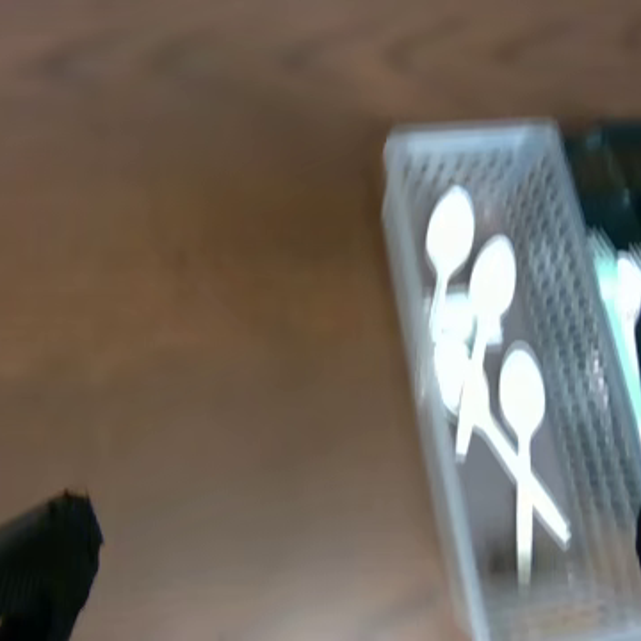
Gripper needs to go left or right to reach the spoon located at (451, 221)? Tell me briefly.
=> Easy: right.
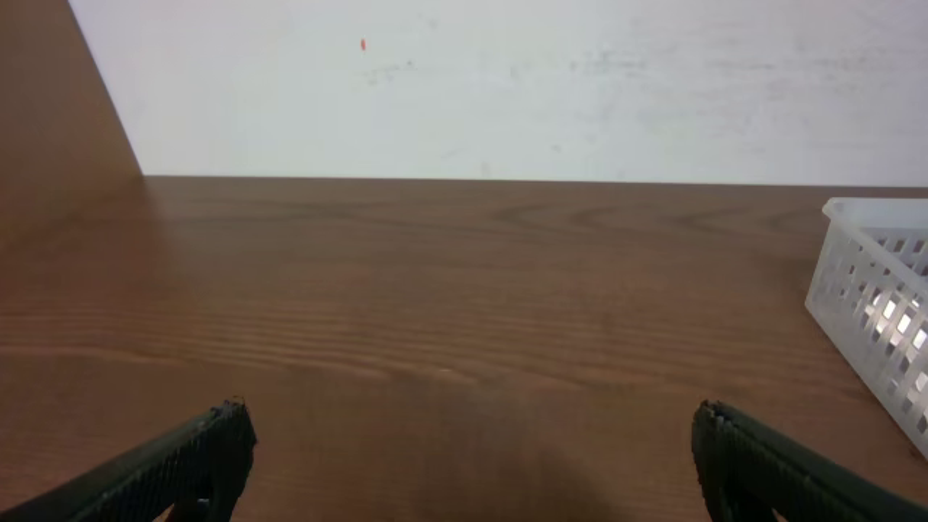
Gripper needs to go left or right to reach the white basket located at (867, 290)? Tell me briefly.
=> Easy: right.
